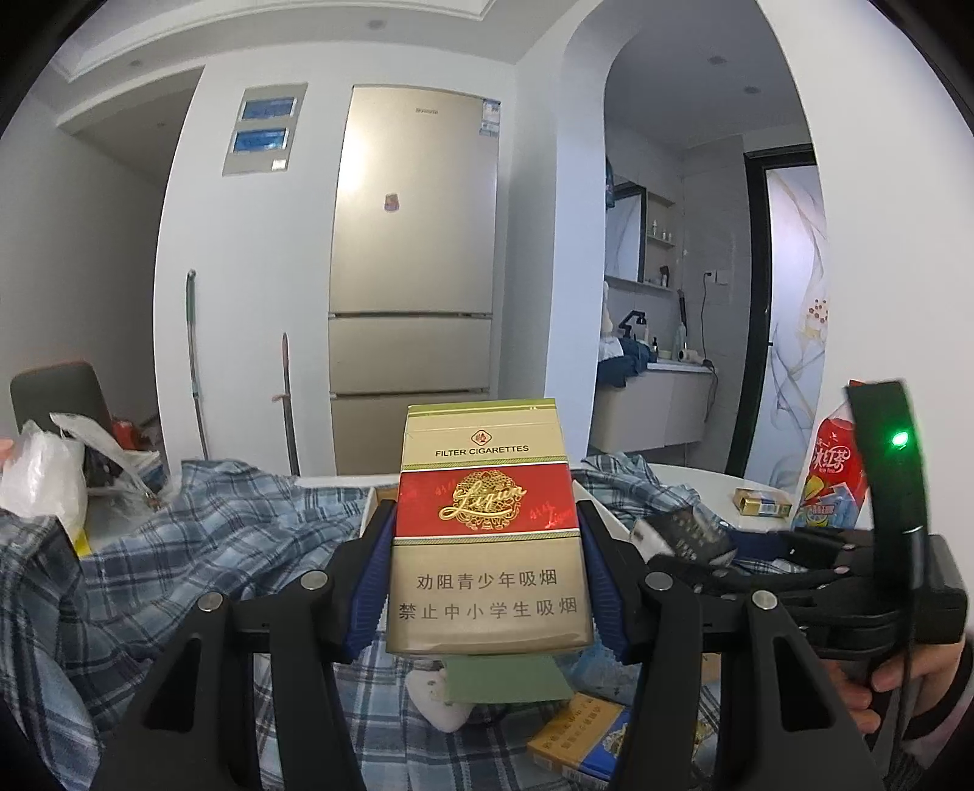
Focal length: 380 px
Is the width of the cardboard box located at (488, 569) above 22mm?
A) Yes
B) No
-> A
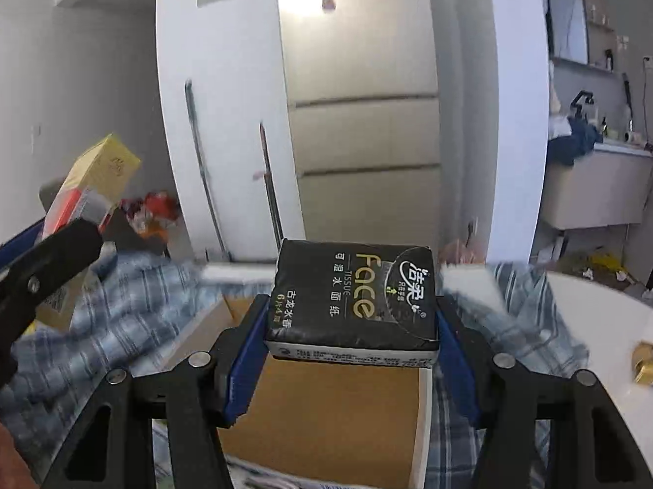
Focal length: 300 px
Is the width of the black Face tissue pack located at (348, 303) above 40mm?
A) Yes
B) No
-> A
